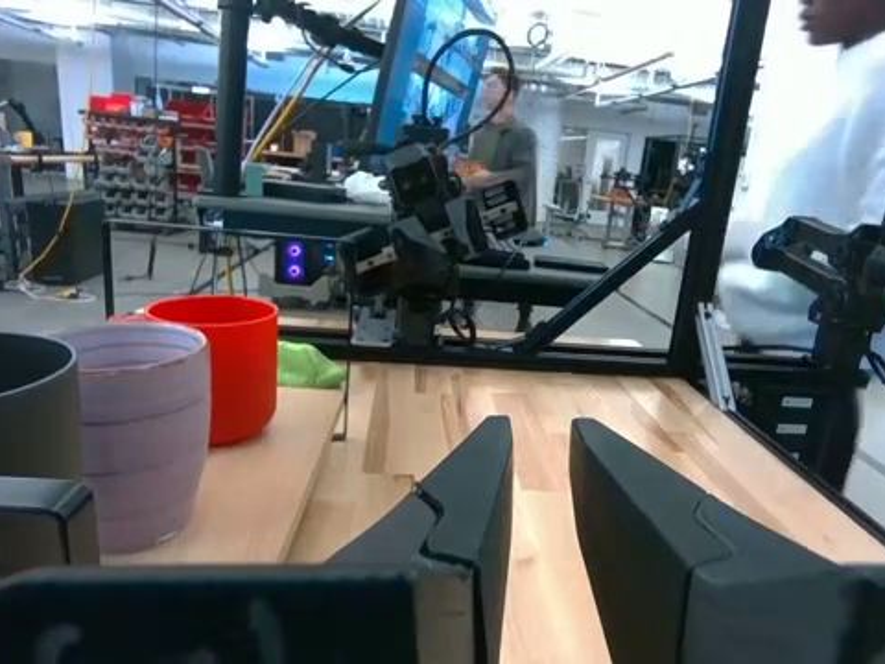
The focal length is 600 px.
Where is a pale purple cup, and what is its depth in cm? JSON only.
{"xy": [141, 430], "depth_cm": 28.4}
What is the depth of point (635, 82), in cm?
423.8
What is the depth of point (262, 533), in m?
0.335
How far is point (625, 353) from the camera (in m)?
0.809
